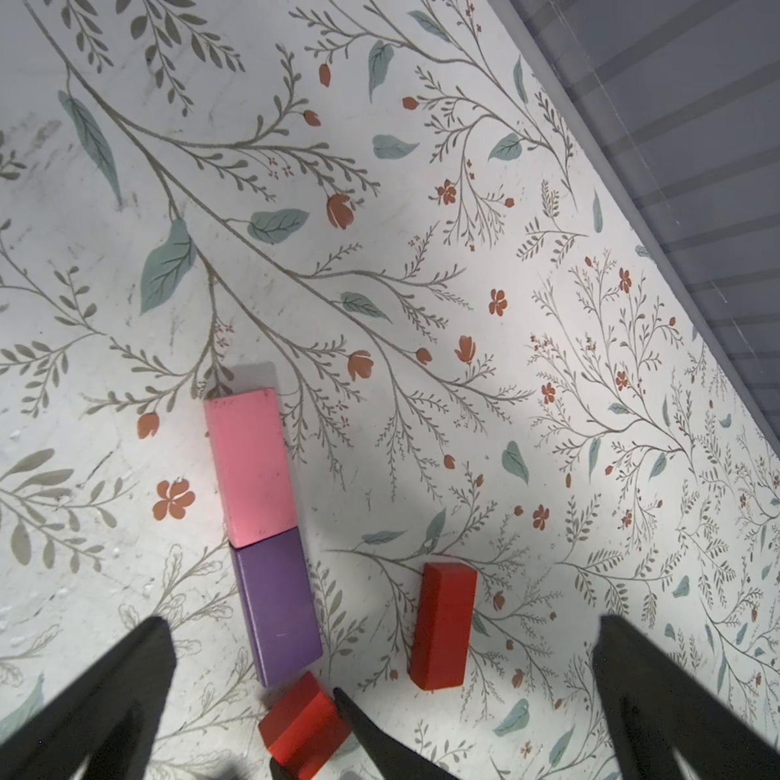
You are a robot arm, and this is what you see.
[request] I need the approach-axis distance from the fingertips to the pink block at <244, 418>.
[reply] Moving straight along its axis, the tool tip reaches the level of the pink block at <244, 418> after 3.8 in.
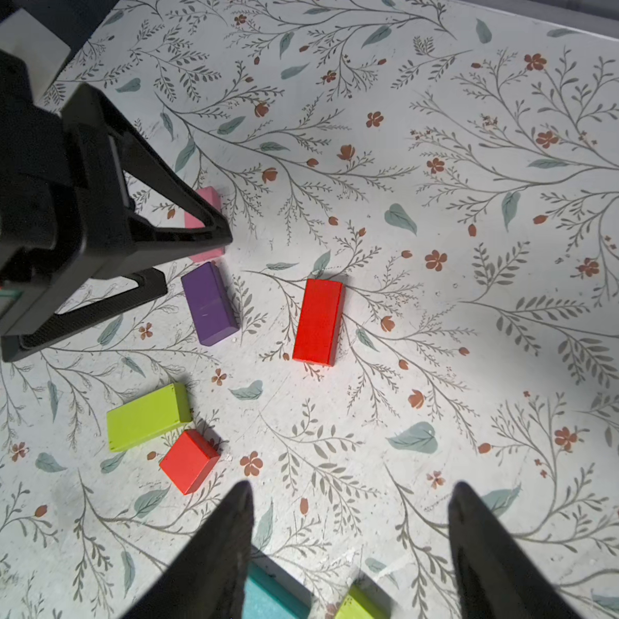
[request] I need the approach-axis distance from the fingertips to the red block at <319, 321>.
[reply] Moving straight along its axis, the tool tip reaches the level of the red block at <319, 321> after 6.5 in.
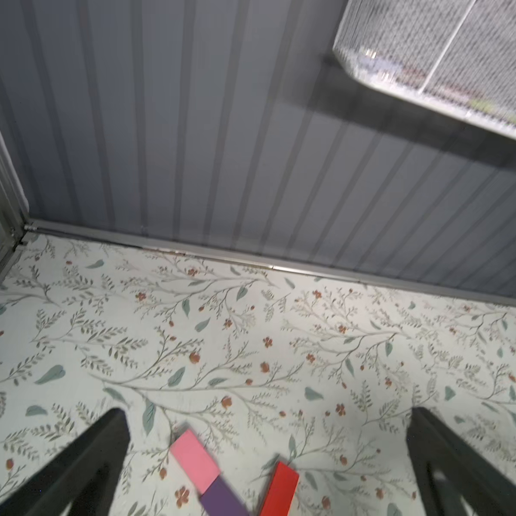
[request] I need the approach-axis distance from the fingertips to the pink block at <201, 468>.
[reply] Moving straight along its axis, the tool tip reaches the level of the pink block at <201, 468> after 5.1 in.
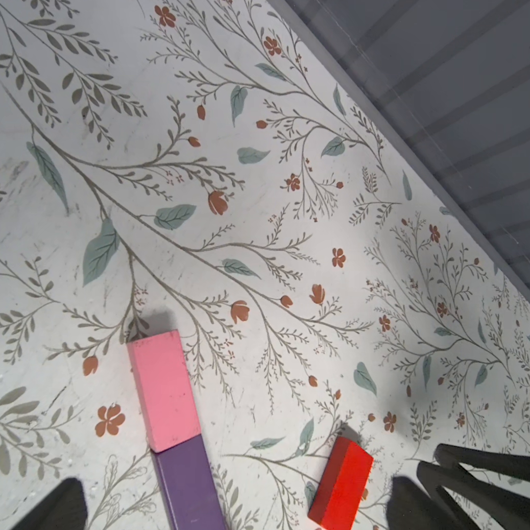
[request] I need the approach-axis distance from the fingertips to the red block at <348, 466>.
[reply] Moving straight along its axis, the tool tip reaches the level of the red block at <348, 466> after 4.3 in.
